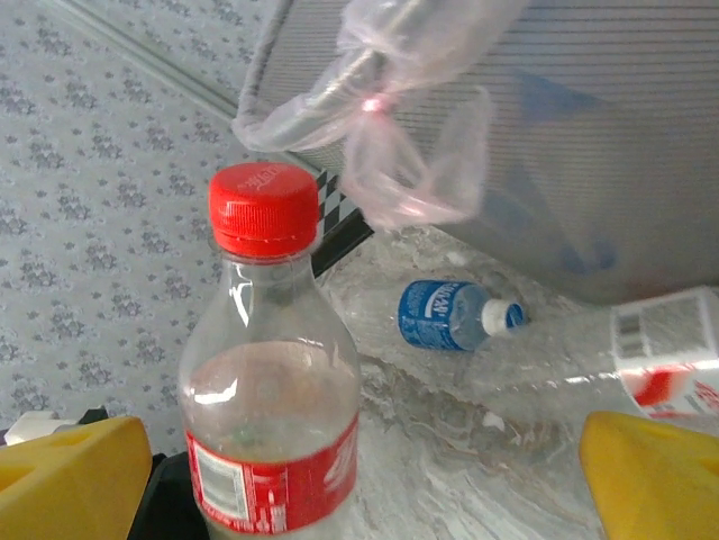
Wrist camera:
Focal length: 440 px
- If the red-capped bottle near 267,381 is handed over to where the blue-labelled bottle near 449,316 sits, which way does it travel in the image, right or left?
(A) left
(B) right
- B
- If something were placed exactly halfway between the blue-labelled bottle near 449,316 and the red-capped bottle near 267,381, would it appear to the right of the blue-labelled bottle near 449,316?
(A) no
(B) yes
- A
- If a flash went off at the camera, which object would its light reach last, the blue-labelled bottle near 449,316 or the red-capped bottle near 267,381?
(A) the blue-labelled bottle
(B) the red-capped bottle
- A
